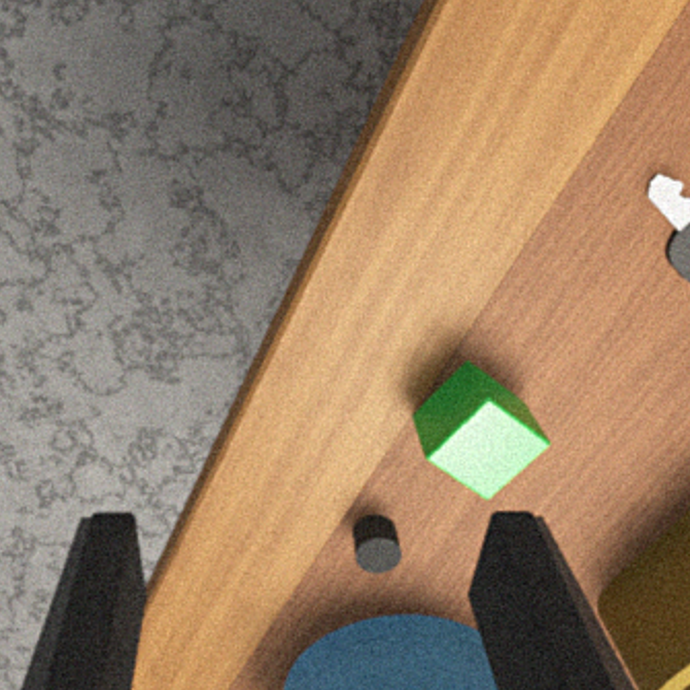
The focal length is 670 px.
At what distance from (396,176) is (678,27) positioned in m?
0.086

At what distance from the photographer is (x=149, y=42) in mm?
795

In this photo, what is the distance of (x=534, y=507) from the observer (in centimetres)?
28.1

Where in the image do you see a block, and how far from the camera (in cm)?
(478, 431), 22.8 cm

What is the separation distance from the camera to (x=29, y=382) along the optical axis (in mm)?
956

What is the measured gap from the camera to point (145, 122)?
2.719ft

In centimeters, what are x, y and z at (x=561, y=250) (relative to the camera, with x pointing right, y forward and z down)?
(7.1, 23.6, -3.0)

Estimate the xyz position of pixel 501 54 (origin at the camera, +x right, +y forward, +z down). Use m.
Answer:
(0.044, 0.210, -0.083)

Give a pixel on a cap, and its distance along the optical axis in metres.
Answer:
(375, 544), 0.264 metres

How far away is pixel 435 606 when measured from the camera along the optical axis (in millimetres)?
301

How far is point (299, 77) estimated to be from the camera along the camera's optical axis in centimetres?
82.7

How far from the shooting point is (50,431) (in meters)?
0.993

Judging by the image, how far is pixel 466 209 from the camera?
0.228 meters
